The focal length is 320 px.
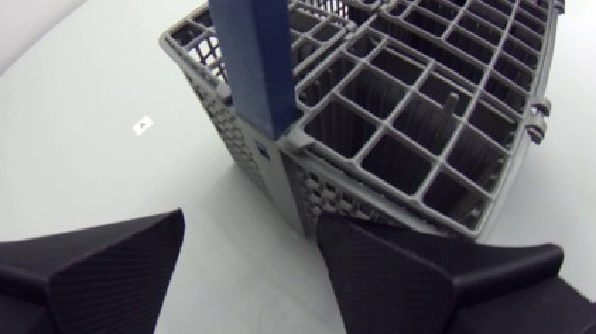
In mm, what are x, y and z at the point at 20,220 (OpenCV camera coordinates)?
(-265, 61, 222)

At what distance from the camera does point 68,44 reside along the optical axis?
354 mm

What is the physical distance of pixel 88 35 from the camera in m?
0.355

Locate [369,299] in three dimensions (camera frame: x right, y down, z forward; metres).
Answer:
(0.019, 0.034, 0.076)

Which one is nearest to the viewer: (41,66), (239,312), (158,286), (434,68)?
(158,286)

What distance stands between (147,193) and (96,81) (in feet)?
0.585

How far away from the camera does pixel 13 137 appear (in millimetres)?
278

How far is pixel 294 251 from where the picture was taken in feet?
0.653

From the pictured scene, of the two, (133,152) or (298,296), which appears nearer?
(298,296)

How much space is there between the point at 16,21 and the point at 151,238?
1.870ft

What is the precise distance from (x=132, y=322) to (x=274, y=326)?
0.130 metres

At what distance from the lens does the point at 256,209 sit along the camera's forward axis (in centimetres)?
21.5

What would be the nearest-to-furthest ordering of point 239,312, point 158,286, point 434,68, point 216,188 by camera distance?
point 158,286 → point 434,68 → point 239,312 → point 216,188

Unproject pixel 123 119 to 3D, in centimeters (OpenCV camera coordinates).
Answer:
(-16.3, -4.3, 26.7)

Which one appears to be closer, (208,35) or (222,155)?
(208,35)

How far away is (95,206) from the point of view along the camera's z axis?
225 millimetres

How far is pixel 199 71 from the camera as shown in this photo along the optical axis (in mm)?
121

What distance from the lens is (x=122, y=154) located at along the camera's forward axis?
0.813ft

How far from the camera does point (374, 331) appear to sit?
0.072 metres

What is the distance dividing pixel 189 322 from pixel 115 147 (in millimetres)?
168

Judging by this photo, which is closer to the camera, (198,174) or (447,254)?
(447,254)

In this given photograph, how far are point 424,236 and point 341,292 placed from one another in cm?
3.6

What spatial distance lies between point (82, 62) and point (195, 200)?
272mm
